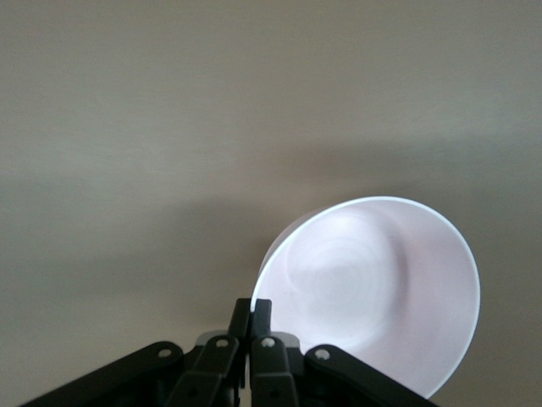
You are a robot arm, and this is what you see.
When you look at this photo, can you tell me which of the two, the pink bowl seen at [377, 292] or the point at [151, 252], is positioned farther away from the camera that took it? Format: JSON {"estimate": "point at [151, 252]"}
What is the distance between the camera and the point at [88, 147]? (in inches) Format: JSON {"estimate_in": 11.5}
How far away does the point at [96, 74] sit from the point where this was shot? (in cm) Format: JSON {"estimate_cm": 28.5}
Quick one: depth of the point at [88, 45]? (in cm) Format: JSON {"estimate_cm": 28.2}
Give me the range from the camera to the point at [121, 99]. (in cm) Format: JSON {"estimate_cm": 28.8}
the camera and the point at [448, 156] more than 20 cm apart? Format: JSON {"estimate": true}
